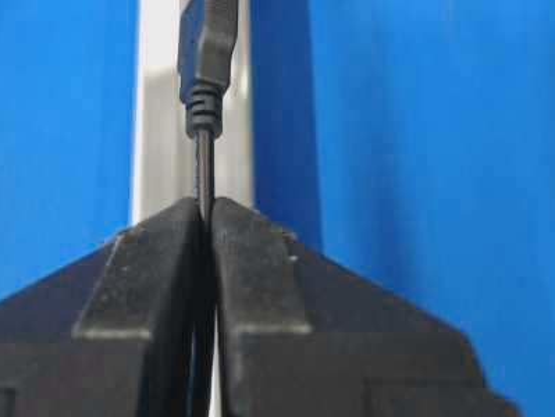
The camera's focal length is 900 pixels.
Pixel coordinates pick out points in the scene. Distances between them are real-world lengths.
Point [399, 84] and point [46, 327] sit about 19.6 cm from each other.
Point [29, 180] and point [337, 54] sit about 9.8 cm from each other.
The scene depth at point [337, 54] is 27.2 cm.
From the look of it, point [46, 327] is 9.1 cm from the camera.
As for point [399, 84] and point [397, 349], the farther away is point [399, 84].
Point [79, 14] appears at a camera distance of 26.2 cm.
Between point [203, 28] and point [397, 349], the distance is 8.0 cm.
